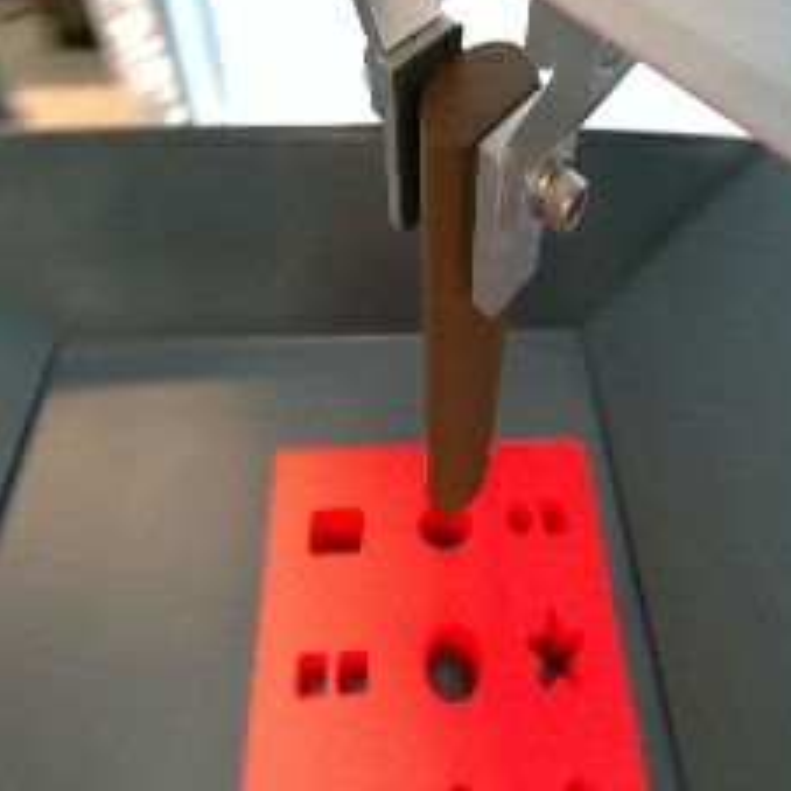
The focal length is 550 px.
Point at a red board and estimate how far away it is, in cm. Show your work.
Location: (379, 610)
Opposite edges: (260, 616), (614, 616)
Span in the image = 614 - 260 = 354 px
Real span: about 22.4 cm
Distance from the camera = focal length * real span / span in the image = 550 * 22.4 / 354 = 34.8 cm
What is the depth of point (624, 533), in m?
0.429
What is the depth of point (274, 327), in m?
0.489
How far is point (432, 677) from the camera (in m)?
0.363
